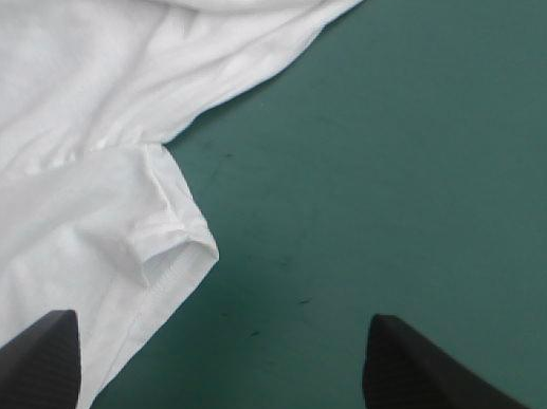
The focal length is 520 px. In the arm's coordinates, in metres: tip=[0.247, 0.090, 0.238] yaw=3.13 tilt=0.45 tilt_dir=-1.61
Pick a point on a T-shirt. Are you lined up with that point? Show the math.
T-shirt: pixel (8, 142)
Spot straight below the gripper: (213, 297)
Offset right in the picture ~ -0.111 m
Offset up in the picture ~ 0.080 m
Picture right, in the arm's axes = (cos(yaw), sin(yaw)) = (cos(3.13), sin(3.13)) = (-1.000, 0.012)
Picture up, in the arm's axes = (-sin(yaw), cos(yaw)) = (-0.012, -1.000)
Move = offset right * picture right + offset up * picture up = -0.111 * (-1.000, 0.012) + 0.080 * (-0.012, -1.000) = (0.110, -0.081) m
Goal = tip + move = (0.247, 0.090) + (0.110, -0.081) = (0.357, 0.009) m
Distance to move = sqrt(0.110**2 + (-0.081)**2) = 0.137 m
Lined up (within 0.02 m)? 0.137 >= 0.02, so no
